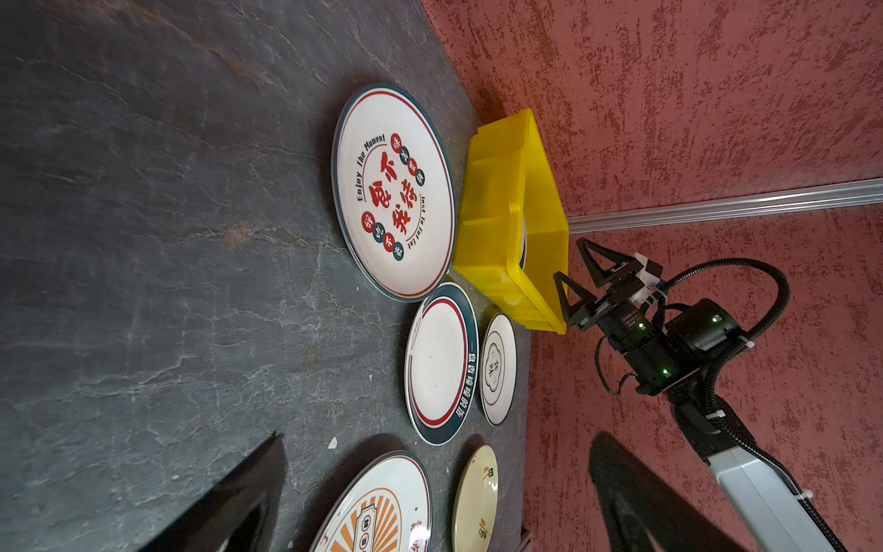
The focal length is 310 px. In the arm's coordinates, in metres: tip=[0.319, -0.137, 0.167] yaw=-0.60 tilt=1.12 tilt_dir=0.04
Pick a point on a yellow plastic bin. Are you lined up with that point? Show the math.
Yellow plastic bin: pixel (510, 192)
Where the gripper would land if lowered straight down: (191, 388)
Error right in the picture ~ 0.309 m
Error up in the picture ~ 0.184 m
Picture right, in the arm's axes = (cos(yaw), sin(yaw)) = (cos(-0.60), sin(-0.60)) = (0.825, -0.565)
Picture up, in the arm's axes = (-sin(yaw), cos(yaw)) = (0.565, 0.825)
Move = error right * picture right + error up * picture up = 0.309 * (0.825, -0.565) + 0.184 * (0.565, 0.825) = (0.359, -0.023) m
Goal = tip + move = (0.319, -0.137) + (0.359, -0.023) = (0.678, -0.160) m
Length of the move = sqrt(0.359**2 + (-0.023)**2) = 0.360 m
Lined up (within 0.02 m)? 0.360 >= 0.02, so no
